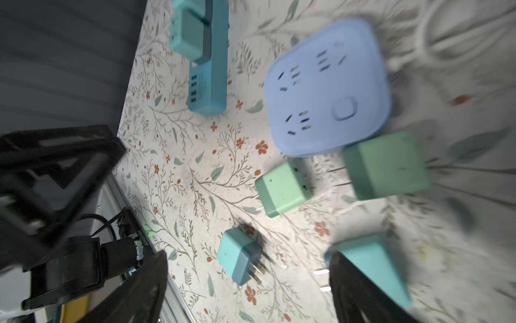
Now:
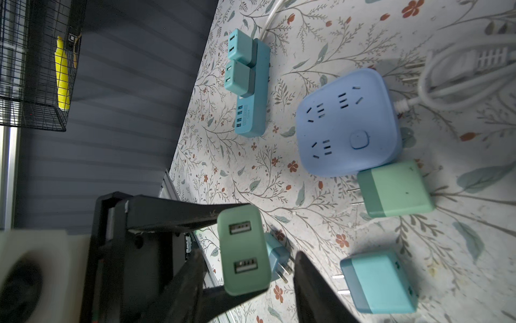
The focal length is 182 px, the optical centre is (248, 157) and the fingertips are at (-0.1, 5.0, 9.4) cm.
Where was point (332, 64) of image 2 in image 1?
[304, 23]
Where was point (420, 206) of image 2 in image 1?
[417, 182]
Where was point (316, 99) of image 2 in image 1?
[289, 61]
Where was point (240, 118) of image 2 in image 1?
[195, 90]
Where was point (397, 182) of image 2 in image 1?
[391, 157]
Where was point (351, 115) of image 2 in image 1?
[334, 78]
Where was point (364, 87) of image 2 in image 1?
[349, 43]
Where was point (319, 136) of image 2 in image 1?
[295, 107]
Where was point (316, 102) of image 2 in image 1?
[290, 65]
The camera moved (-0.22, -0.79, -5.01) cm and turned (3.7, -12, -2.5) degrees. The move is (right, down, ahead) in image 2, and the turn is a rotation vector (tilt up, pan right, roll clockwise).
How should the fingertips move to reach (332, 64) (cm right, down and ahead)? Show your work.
Same point in image 1: (304, 23)
Lens distortion: small
With the camera's turn undone = (304, 23) rotated by (-3.7, 12, 2.5) degrees = (352, 32)
Parallax in y = 32 - 64 = -32 px
Pixels from centre = 32 - 157 = -125 px
Depth = (focal length × move down - pixels from centre × move ahead) / parallax = (182 × (-0.79) - (-125) × (-5.01)) / (-32) = (-143.78 - 626.25) / (-32) = -770.03 / (-32) = 24.1 cm
Right of the camera ≈ 11.2 cm
Down from the camera ≈ -11.5 cm
Offset = (right, down, depth) - fingertips = (11.2, -11.5, 24.1) - (-0.1, 5.0, 9.4) = (11.3, -16.5, 14.7) cm
Between the fingers? no
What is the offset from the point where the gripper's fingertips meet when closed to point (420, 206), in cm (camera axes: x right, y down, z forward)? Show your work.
Same point in image 1: (417, 182)
Lens distortion: small
With the camera's turn undone = (417, 182) rotated by (-3.7, 12, 2.5) degrees = (508, 213)
Parallax in x = 508 - 420 = 88 px
Pixels from centre = 508 - 248 = 260 px
Depth = (focal length × move right - pixels from centre × move ahead) / parallax = (182 × (-0.22) - 260 × (-5.01)) / 88 = (-40.04 - (-1302.6)) / 88 = 1262.56 / 88 = 14.3 cm
Right of the camera ≈ 13.7 cm
Down from the camera ≈ 3.7 cm
Offset = (right, down, depth) - fingertips = (13.7, 3.7, 14.3) - (-0.1, 5.0, 9.4) = (13.8, -1.3, 4.9) cm
Between the fingers? no
